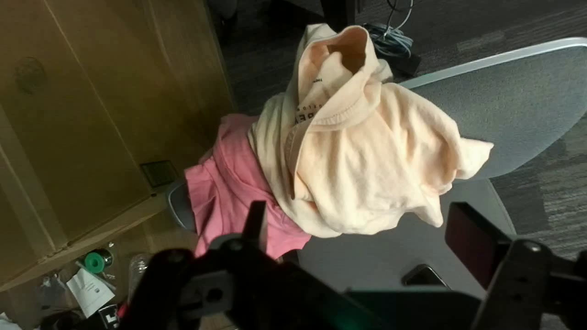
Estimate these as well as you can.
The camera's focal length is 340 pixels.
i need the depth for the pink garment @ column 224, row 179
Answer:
Approximately 327 millimeters.
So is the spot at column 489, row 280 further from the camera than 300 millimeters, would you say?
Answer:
no
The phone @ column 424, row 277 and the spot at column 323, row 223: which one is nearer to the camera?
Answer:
Pretty sure it's the spot at column 323, row 223.
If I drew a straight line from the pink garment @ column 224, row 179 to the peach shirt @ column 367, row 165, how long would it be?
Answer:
Somewhere around 136 millimeters.
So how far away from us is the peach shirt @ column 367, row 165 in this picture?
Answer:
About 298 millimeters.
